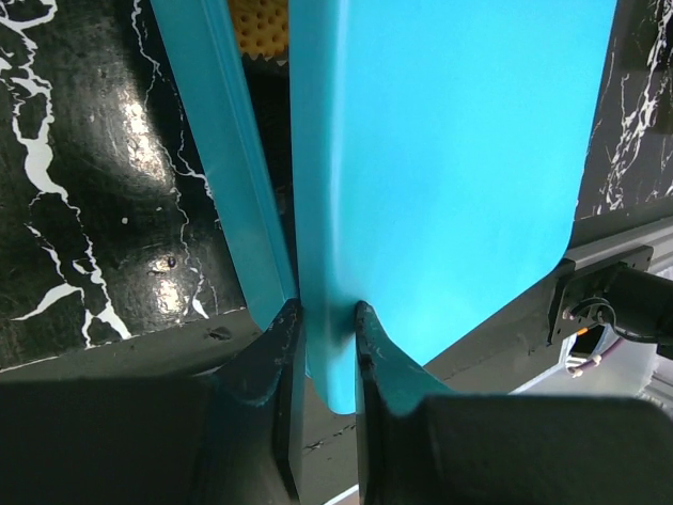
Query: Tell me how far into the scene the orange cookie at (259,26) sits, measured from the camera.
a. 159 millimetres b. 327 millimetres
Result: a
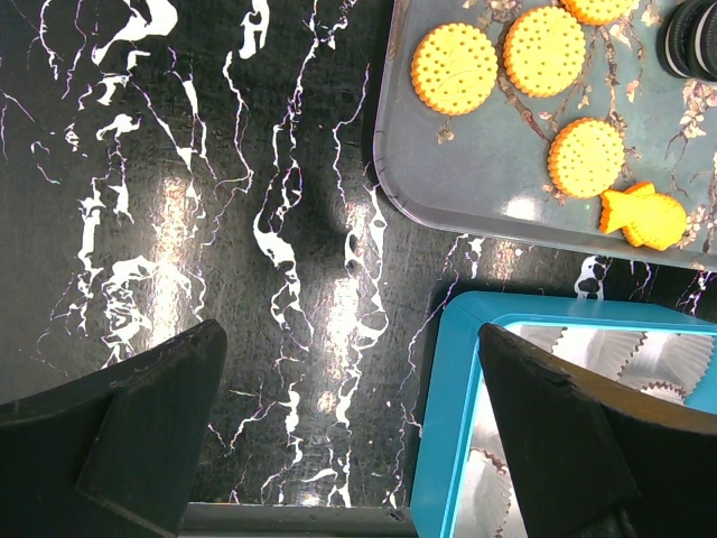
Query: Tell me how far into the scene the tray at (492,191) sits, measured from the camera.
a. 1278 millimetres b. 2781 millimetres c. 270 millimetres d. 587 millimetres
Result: c
